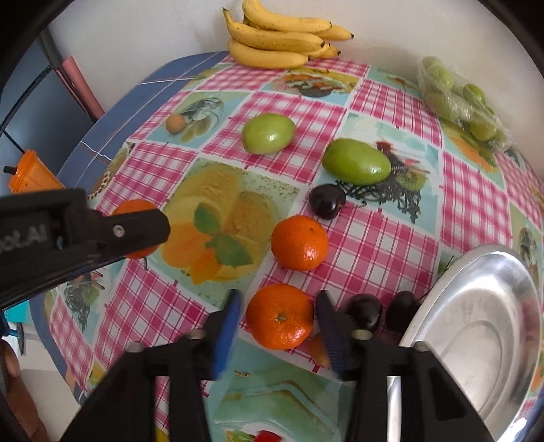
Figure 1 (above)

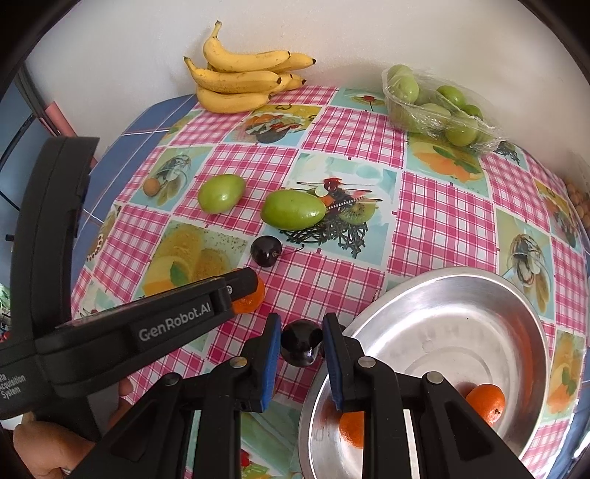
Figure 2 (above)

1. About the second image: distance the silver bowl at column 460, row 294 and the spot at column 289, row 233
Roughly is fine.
16 cm
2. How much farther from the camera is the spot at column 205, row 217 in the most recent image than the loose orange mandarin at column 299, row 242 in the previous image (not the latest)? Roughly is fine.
11 cm
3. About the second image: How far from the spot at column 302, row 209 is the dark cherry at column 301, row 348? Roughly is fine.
11 cm
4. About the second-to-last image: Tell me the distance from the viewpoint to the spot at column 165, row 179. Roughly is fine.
19 cm
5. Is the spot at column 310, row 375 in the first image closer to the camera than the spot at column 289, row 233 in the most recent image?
yes
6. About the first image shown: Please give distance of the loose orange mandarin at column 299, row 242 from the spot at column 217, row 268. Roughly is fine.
7 cm
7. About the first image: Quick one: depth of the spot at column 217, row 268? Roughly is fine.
15 cm
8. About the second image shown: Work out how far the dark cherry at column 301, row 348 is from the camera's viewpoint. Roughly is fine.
12 cm
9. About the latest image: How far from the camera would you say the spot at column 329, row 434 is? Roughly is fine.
13 cm
